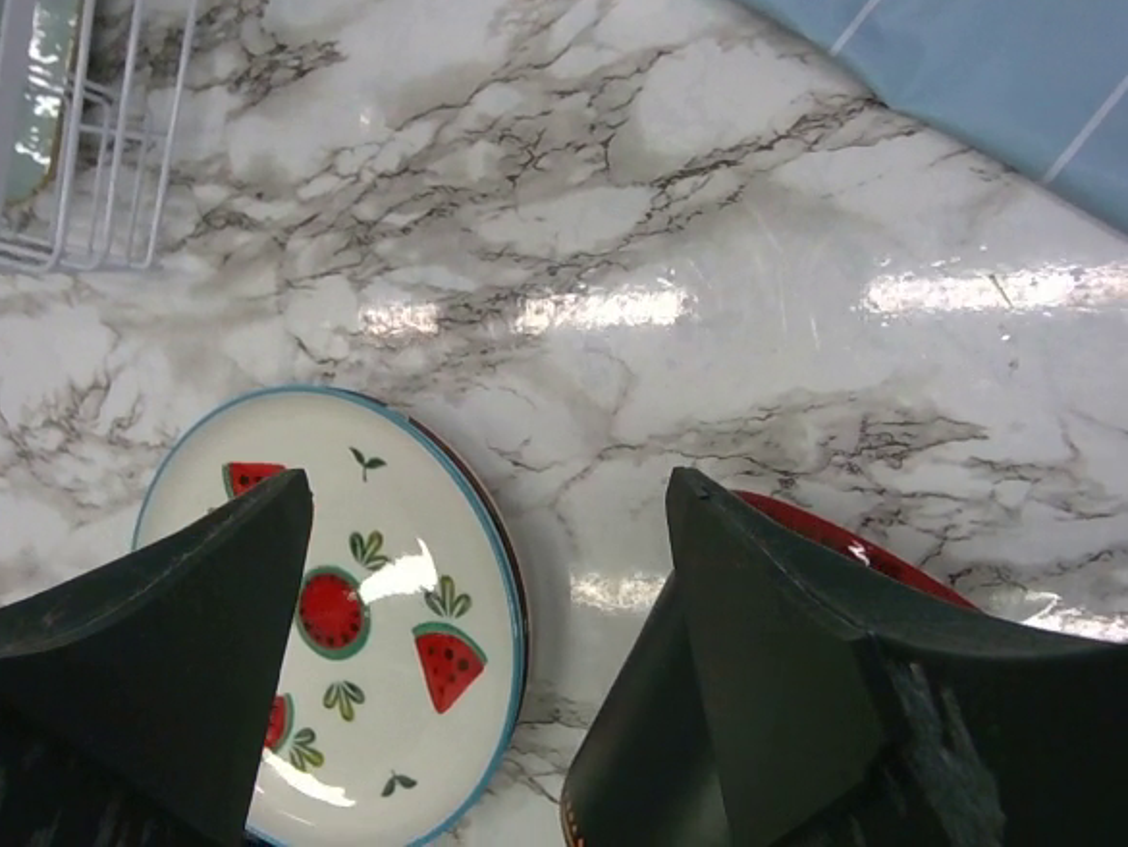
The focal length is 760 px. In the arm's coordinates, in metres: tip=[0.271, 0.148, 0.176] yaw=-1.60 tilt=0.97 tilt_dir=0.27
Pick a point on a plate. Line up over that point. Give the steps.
Plate: pixel (405, 655)
Spot straight below the gripper: (661, 451)
Error right in the picture ~ -0.107 m
Error up in the picture ~ -0.088 m
Picture right, in the arm's axes = (cos(yaw), sin(yaw)) = (cos(-1.60), sin(-1.60)) = (-0.029, -1.000)
Picture up, in the arm's axes = (-sin(yaw), cos(yaw)) = (1.000, -0.029)
Move = error right * picture right + error up * picture up = -0.107 * (-0.029, -1.000) + (-0.088) * (1.000, -0.029) = (-0.085, 0.110) m
Target = tip + move = (0.271, 0.148) + (-0.085, 0.110) = (0.186, 0.258) m
Length of the move = sqrt((-0.085)**2 + 0.110**2) = 0.139 m
Lined up already (within 0.02 m)? 0.139 >= 0.02, so no
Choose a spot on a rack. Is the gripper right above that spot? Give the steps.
Rack: pixel (93, 218)
Spot straight below the gripper: (661, 451)
Error right in the picture ~ -0.306 m
Error up in the picture ~ 0.123 m
Picture right, in the arm's axes = (cos(yaw), sin(yaw)) = (cos(-1.60), sin(-1.60)) = (-0.029, -1.000)
Picture up, in the arm's axes = (-sin(yaw), cos(yaw)) = (1.000, -0.029)
Move = error right * picture right + error up * picture up = -0.306 * (-0.029, -1.000) + 0.123 * (1.000, -0.029) = (0.132, 0.302) m
Target = tip + move = (0.271, 0.148) + (0.132, 0.302) = (0.403, 0.450) m
Length of the move = sqrt(0.132**2 + 0.302**2) = 0.330 m
Lined up (within 0.02 m)? 0.330 >= 0.02, so no
